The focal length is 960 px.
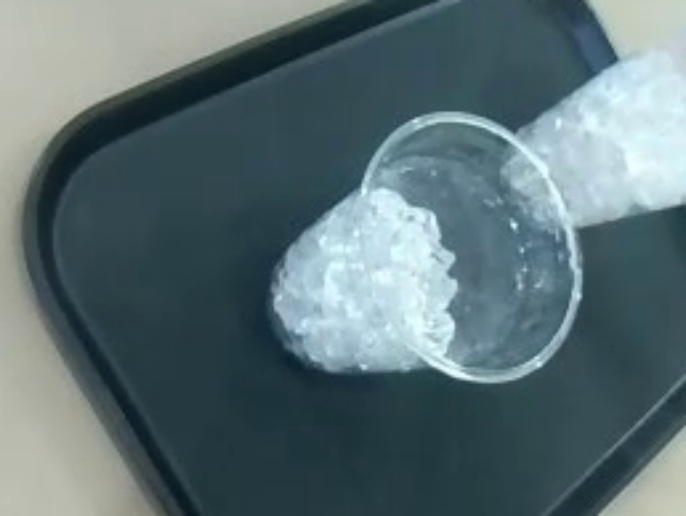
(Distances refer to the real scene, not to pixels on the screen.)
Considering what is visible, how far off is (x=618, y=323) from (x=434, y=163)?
209 millimetres

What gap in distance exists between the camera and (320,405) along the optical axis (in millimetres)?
406

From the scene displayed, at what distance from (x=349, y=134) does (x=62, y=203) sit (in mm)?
141

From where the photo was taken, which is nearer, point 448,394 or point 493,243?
point 493,243

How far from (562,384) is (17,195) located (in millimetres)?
279

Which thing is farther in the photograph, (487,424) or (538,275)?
(487,424)

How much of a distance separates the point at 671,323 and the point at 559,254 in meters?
0.209

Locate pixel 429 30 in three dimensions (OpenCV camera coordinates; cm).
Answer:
(4.4, -11.7, 48.3)

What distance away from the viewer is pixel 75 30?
0.391 m

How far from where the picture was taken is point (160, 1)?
1.356ft

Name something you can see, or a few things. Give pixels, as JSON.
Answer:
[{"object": "shorter cup", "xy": [426, 251]}]

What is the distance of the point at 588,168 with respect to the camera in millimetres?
406

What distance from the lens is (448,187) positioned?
352 millimetres

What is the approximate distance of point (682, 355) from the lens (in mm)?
522

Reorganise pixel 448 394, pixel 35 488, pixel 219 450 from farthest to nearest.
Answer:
pixel 448 394, pixel 219 450, pixel 35 488

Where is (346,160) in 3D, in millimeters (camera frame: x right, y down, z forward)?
(2, -45, 441)

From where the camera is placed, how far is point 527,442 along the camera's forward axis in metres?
0.457

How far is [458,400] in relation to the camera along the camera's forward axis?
0.441 meters
